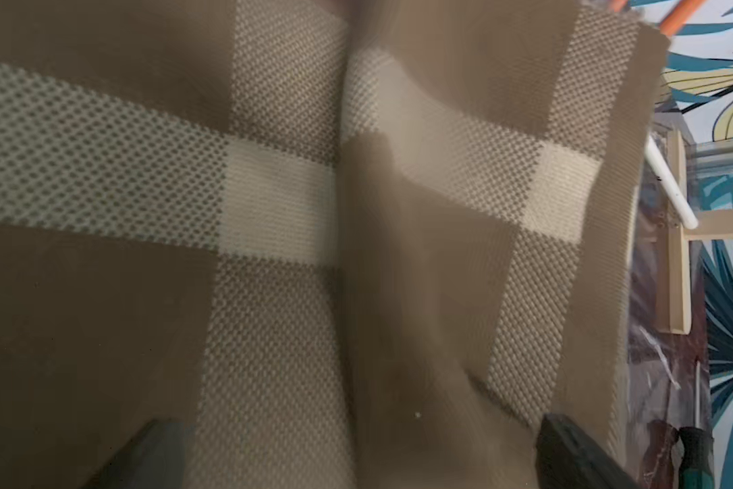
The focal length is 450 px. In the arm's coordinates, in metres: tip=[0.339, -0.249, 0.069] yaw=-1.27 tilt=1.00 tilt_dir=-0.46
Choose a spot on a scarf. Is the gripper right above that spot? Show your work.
Scarf: at (61, 110)
Where the gripper would land: (242, 396)
Error right in the image ≈ -0.049 m
Error up in the image ≈ 0.065 m
Image right, in the arm's axes = (cos(yaw), sin(yaw)) = (cos(-1.27), sin(-1.27)) = (0.296, -0.955)
Image up, in the arm's axes = (-sin(yaw), cos(yaw)) = (0.955, 0.296)
Move = error right × image right + error up × image up = -0.049 × (0.296, -0.955) + 0.065 × (0.955, 0.296) = (0.048, 0.066) m
New position = tip + move = (0.339, -0.249) + (0.048, 0.066) = (0.387, -0.183) m
Length of the move = √(0.048² + 0.066²) = 0.082 m
Lined up (within 0.02 m)? 0.082 ≥ 0.02, so no
